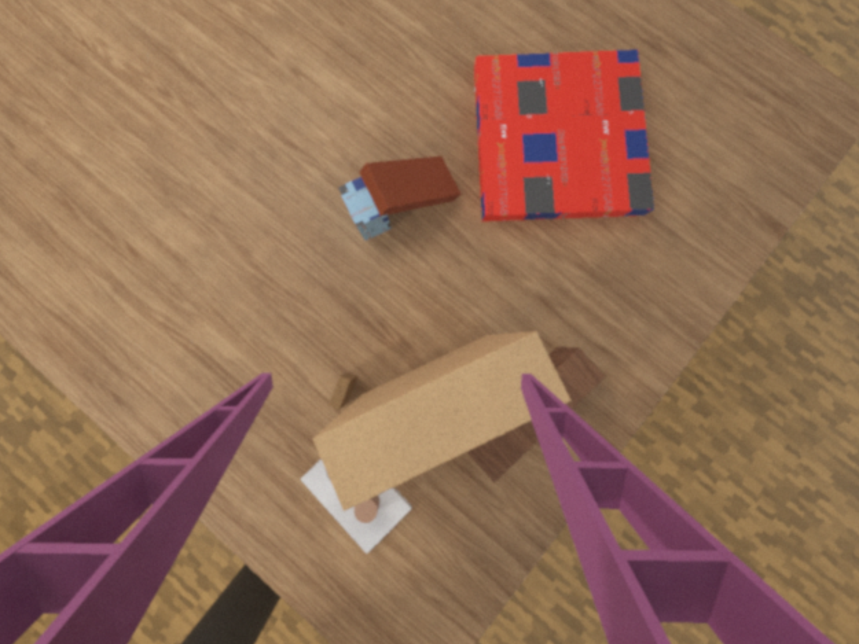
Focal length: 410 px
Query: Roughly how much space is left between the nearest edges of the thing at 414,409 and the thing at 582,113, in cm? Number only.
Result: 16
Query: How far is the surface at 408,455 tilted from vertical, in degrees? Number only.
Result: 90
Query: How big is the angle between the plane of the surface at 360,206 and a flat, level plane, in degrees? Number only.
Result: 0
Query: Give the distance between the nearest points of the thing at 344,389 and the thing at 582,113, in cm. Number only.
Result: 27
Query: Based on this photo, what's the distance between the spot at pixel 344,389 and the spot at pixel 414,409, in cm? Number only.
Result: 21
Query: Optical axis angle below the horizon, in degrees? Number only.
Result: 87
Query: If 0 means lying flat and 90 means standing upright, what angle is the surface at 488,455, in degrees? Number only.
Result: 0
